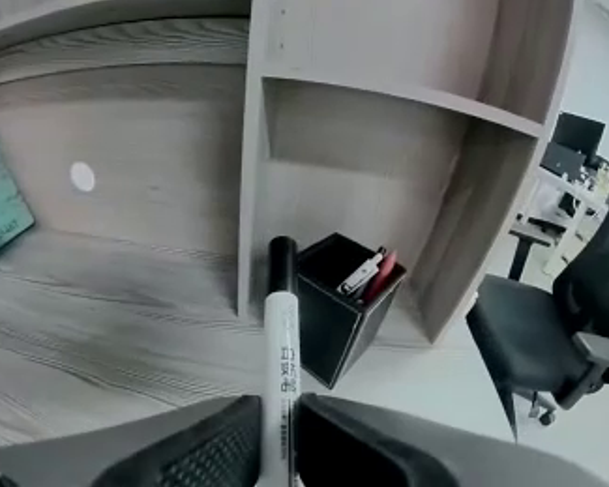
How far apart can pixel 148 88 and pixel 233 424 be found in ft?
1.282

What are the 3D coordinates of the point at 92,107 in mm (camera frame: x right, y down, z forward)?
(-294, -199, 319)

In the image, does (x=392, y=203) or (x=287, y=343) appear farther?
(x=392, y=203)

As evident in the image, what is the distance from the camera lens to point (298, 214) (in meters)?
0.405

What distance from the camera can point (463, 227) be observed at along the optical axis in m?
0.324

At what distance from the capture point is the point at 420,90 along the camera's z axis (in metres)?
0.201

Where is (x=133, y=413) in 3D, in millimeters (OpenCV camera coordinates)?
(-157, 158, 209)

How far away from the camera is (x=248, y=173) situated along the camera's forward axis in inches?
9.39

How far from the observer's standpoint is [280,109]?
33.2 centimetres

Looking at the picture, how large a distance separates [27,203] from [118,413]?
473 millimetres

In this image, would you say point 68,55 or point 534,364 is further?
point 534,364

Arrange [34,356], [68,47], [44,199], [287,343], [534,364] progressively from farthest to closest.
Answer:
[534,364]
[44,199]
[68,47]
[34,356]
[287,343]

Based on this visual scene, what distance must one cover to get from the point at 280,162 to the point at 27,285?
41.2 centimetres

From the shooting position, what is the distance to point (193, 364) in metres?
0.269

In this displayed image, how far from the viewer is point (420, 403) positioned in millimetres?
272

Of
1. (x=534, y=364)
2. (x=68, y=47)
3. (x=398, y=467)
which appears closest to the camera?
(x=398, y=467)

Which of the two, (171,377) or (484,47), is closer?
(171,377)

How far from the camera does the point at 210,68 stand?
0.988 ft

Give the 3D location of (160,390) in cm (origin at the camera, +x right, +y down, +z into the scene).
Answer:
(-14.0, 14.4, 23.5)

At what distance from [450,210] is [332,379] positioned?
263 millimetres

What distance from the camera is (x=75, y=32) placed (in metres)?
0.250

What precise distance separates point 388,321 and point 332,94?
0.987ft

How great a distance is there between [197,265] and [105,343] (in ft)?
0.583
